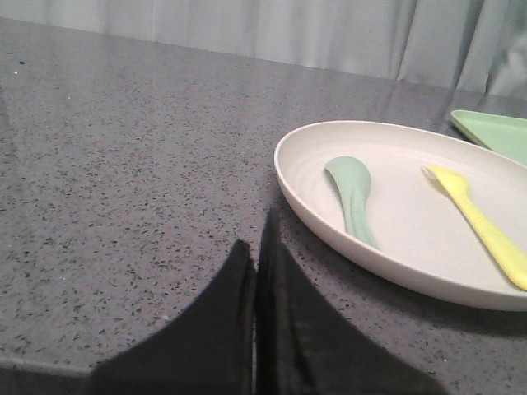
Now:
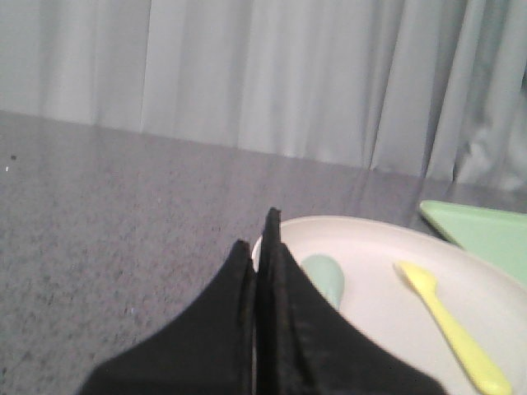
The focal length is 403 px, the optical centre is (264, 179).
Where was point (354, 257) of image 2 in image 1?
[381, 161]
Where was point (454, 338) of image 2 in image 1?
[487, 236]
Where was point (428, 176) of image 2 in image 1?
[459, 88]
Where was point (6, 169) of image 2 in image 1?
[15, 73]
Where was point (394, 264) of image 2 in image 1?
[423, 167]
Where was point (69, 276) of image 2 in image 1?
[87, 172]
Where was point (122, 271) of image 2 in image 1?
[140, 169]
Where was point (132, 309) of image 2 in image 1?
[153, 203]
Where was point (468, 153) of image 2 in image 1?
[505, 64]
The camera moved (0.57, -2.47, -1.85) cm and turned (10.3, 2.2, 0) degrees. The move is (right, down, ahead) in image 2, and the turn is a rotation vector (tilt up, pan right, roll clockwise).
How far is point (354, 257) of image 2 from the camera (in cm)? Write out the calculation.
Match in image 1: (381, 161)
Lens distortion: small
Without the rotation = (381, 161) rotated by (-10.3, -2.2, 0) degrees = (365, 234)
Shift in y = 234 - 257 = -23 px
Pixels from centre = 234 - 179 = 55 px
Depth = (focal length · move down - pixels from centre · move ahead) / shift = (403 · (-2.47) - 55 · (-1.85)) / (-23) = (-995.41 - (-101.75)) / (-23) = -893.66 / (-23) = 38.9 cm
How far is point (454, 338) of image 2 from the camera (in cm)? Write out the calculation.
Match in image 1: (487, 236)
Lens distortion: small
Without the rotation = (487, 236) rotated by (-10.3, -2.2, 0) degrees = (476, 311)
Shift in y = 311 - 338 = -27 px
Pixels from centre = 311 - 179 = 132 px
Depth = (focal length · move down - pixels from centre · move ahead) / shift = (403 · (-2.47) - 132 · (-1.85)) / (-27) = (-995.41 - (-244.2)) / (-27) = -751.21 / (-27) = 27.8 cm
